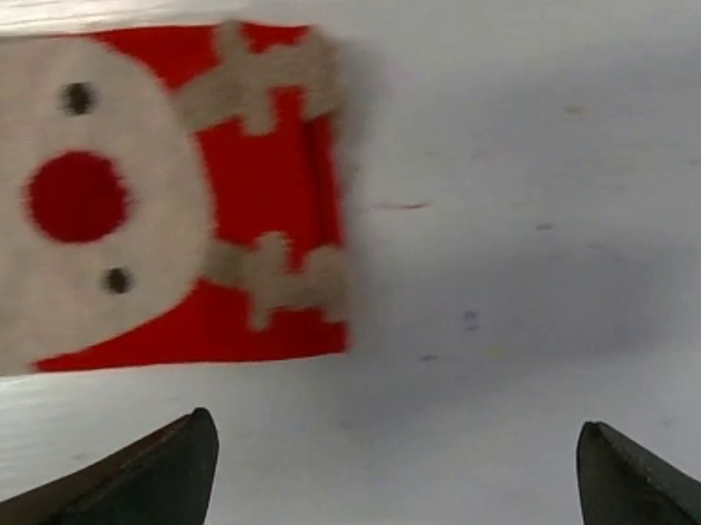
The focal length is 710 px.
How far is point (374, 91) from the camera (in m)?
0.178
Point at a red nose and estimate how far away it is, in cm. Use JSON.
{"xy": [76, 196], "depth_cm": 17.3}
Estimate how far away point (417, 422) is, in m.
0.211
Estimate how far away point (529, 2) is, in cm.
17.7
